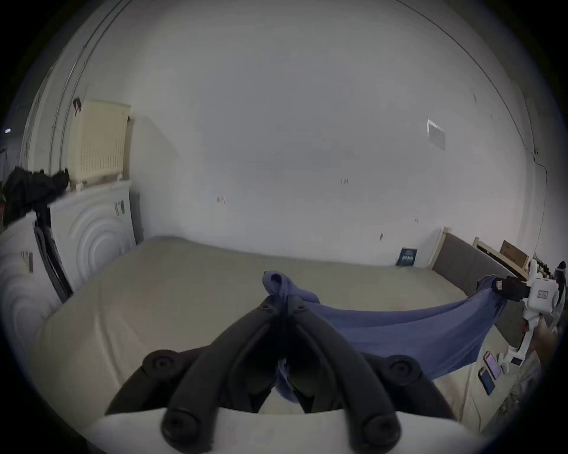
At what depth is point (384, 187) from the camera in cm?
84.6

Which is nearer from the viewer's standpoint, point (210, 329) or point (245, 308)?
point (210, 329)

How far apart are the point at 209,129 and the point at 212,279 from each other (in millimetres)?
739

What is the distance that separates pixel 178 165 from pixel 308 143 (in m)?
0.718

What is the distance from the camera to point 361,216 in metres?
0.902

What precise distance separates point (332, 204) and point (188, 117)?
940 millimetres

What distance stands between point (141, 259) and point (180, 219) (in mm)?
358

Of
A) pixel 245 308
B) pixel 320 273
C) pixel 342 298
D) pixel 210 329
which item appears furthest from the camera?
pixel 320 273

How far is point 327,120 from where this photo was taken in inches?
28.61

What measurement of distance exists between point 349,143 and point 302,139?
0.827 feet

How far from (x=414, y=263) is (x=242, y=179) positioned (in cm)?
132.5

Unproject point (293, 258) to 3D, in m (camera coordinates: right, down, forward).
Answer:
(0.050, 0.172, 0.927)

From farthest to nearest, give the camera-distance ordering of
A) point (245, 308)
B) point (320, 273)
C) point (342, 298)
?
point (320, 273), point (342, 298), point (245, 308)

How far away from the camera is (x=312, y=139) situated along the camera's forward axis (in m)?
0.761

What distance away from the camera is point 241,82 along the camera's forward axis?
641 millimetres

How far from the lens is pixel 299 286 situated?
682 millimetres

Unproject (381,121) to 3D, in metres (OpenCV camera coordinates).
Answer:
(0.543, -0.600, 0.716)

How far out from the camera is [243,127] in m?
0.732

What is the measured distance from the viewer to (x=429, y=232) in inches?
37.42

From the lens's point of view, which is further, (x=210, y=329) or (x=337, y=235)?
(x=337, y=235)

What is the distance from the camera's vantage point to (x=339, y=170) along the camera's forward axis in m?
0.814

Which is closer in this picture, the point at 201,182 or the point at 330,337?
the point at 330,337

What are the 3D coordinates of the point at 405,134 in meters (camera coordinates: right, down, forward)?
(0.731, -0.562, 0.735)
